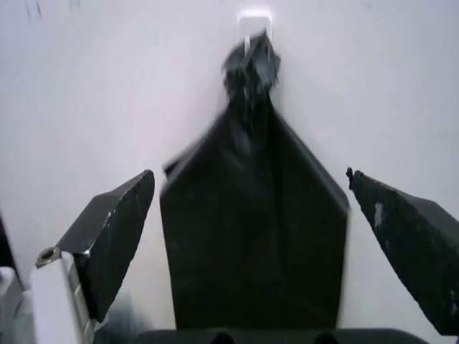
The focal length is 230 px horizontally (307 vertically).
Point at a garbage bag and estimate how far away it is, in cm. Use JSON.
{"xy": [254, 211], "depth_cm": 36.4}
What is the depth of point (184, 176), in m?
0.386
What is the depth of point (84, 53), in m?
0.441
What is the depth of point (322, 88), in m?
0.323
